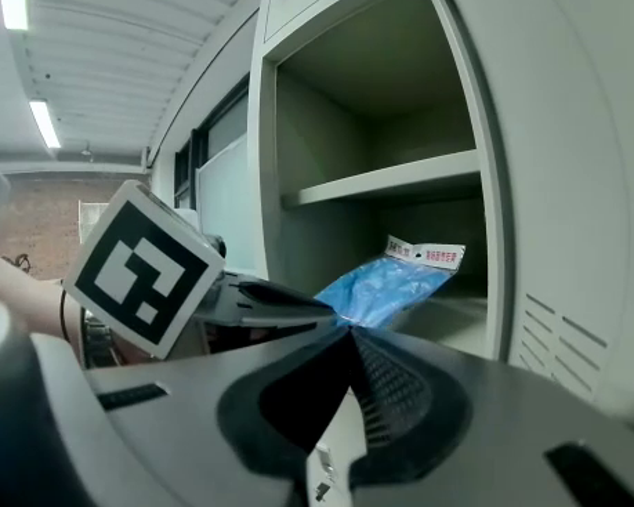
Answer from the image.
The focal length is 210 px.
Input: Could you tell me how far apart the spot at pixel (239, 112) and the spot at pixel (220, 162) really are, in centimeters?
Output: Roughly 57.5 cm
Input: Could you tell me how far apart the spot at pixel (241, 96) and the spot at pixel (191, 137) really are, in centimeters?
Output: Roughly 126.5 cm
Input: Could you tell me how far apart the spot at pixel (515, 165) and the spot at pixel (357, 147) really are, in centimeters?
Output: Roughly 46.2 cm
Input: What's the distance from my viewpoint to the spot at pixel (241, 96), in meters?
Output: Roughly 1.824 m
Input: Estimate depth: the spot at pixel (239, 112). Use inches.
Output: Roughly 73.9 in
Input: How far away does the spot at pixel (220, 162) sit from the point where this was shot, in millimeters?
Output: Roughly 2106 mm
